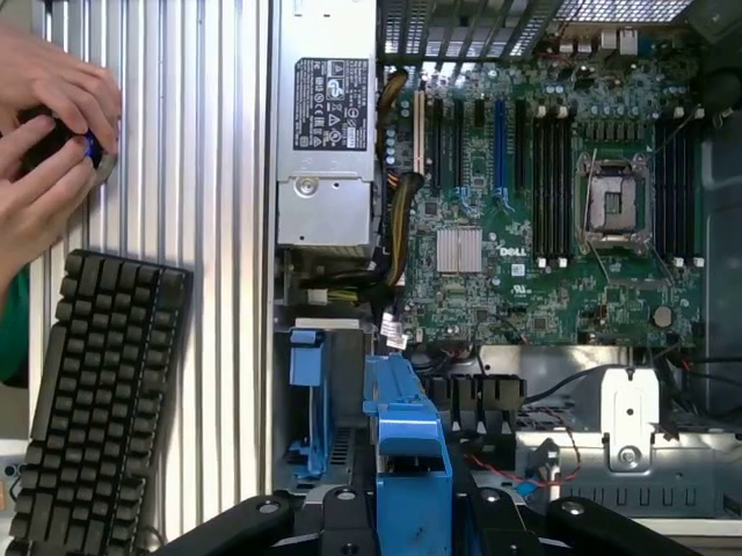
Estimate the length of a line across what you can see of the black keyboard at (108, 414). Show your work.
Actual size ≈ 12.0 cm
Opposite edges: (37, 400), (158, 424)
Apparent size = √((158 − 37)² + (424 − 400)²) = 123 px
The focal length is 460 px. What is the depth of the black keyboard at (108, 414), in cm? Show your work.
Depth = focal length × actual size ÷ apparent size = 460 × 12.0 ÷ 123 = 44.9 cm
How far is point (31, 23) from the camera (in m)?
0.472
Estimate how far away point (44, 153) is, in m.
0.439
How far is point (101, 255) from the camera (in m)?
0.450
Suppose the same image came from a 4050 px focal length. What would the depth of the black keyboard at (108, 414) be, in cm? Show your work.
Depth = focal length × actual size ÷ apparent size = 4050 × 12.0 ÷ 123 = 395.1 cm
